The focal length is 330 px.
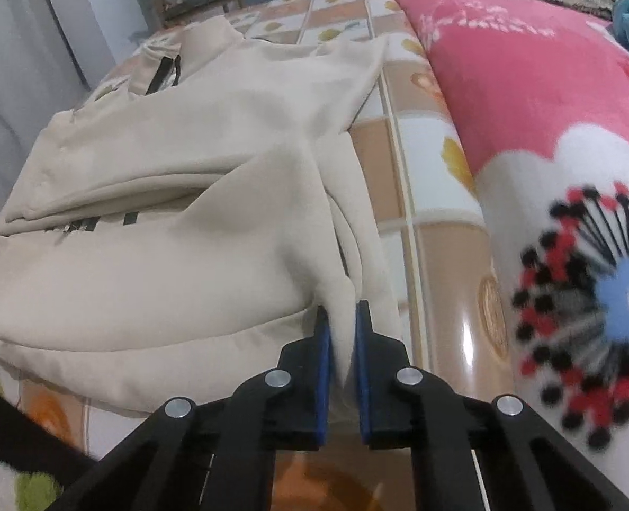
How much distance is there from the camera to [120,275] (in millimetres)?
183

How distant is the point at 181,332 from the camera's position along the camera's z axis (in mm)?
158

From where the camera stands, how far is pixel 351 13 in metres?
0.394

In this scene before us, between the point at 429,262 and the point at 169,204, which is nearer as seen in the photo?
the point at 429,262

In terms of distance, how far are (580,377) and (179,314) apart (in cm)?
19.2

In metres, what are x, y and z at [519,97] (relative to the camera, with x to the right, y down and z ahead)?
(0.139, -0.107, 0.172)

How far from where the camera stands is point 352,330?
10.6 cm

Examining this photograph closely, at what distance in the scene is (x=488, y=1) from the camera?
1.045ft

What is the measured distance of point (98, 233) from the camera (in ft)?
0.708

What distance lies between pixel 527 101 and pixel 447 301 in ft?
0.500

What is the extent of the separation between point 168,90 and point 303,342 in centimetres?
31.9

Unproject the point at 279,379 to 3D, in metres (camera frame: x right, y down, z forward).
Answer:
(-0.009, 0.032, 0.080)

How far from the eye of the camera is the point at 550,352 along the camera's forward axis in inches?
4.42

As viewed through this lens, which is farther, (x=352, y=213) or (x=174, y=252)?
(x=174, y=252)

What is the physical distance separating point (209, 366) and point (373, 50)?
28.6cm

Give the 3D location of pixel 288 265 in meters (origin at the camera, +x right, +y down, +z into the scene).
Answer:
(-0.012, 0.004, 0.153)

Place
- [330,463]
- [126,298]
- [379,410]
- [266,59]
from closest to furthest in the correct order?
[379,410] → [330,463] → [126,298] → [266,59]

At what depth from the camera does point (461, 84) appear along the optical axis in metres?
0.219

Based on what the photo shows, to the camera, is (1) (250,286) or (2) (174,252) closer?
(1) (250,286)

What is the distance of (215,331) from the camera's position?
0.510 ft

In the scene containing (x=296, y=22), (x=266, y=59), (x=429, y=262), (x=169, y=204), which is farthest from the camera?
(x=296, y=22)

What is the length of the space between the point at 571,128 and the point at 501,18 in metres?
0.253

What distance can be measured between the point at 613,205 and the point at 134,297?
265 millimetres
